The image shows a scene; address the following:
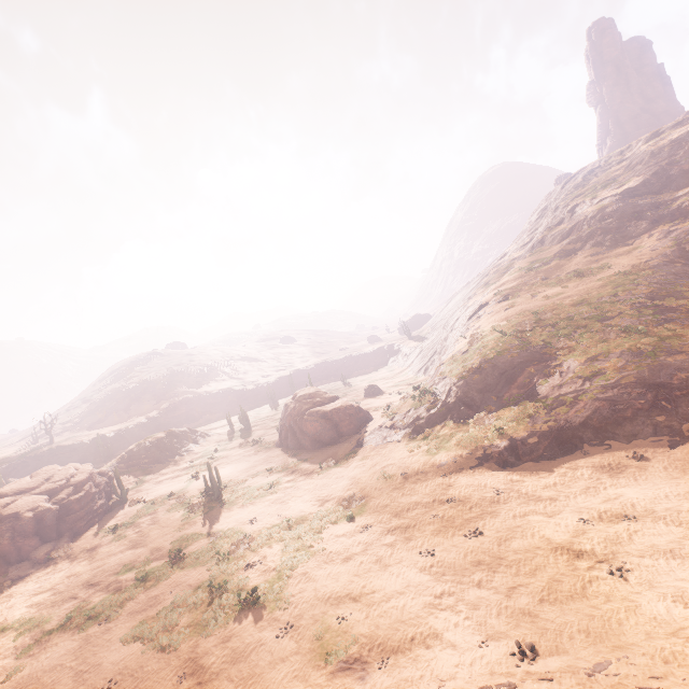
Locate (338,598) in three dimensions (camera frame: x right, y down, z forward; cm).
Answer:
(-23, 986, 1340)

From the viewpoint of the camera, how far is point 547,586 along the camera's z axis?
1130cm

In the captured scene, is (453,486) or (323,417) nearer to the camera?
(453,486)

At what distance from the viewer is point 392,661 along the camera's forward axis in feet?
33.3

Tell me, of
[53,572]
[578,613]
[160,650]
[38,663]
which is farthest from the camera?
[53,572]

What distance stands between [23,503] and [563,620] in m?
37.3

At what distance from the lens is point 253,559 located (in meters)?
17.6

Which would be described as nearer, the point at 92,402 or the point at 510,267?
the point at 510,267

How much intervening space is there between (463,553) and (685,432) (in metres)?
12.4

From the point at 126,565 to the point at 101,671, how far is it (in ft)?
26.8

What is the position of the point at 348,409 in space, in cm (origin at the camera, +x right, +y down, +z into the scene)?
(35, 597, 3156)

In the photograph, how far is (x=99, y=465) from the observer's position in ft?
183

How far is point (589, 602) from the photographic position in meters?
10.4

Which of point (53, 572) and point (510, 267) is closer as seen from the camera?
point (53, 572)

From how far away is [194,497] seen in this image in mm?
28641

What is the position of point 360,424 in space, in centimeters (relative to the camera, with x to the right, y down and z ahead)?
(143, 732, 3145)

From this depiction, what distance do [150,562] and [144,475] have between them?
23.6m

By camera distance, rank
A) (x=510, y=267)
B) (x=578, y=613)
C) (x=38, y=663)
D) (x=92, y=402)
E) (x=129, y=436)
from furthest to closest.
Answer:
1. (x=92, y=402)
2. (x=129, y=436)
3. (x=510, y=267)
4. (x=38, y=663)
5. (x=578, y=613)

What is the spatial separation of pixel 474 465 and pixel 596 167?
6068 cm

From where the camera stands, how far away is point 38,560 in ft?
79.9

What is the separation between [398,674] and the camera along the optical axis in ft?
31.7

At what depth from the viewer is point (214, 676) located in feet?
37.8

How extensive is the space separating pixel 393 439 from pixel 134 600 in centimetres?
1738
